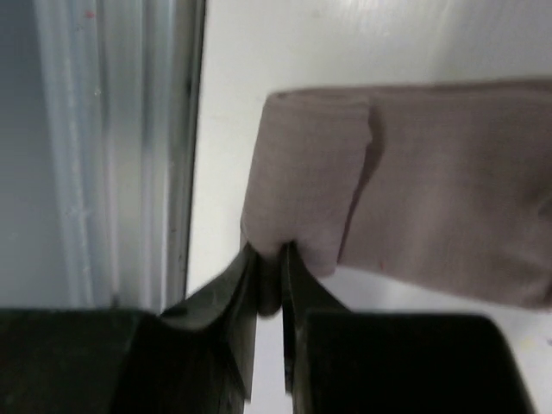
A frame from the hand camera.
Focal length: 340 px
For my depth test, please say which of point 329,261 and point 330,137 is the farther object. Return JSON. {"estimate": "point 329,261"}
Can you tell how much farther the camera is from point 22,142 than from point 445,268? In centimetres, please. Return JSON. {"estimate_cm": 8.7}
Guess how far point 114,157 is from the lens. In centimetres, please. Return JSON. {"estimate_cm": 19.7}
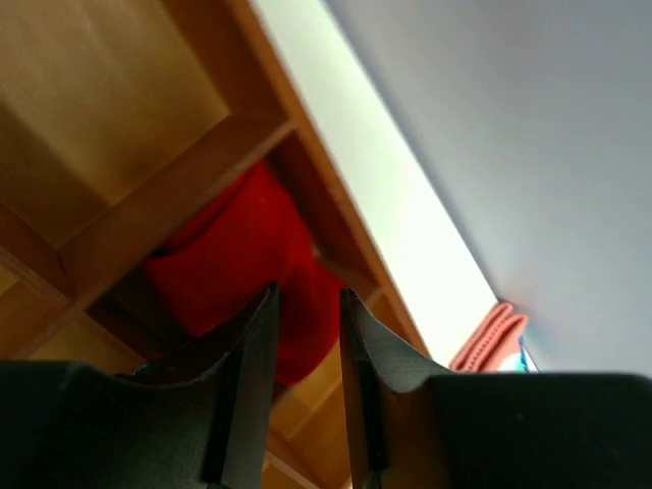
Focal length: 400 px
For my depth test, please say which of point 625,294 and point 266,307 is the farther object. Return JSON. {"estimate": "point 625,294"}
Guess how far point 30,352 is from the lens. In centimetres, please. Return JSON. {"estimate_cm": 10.0}
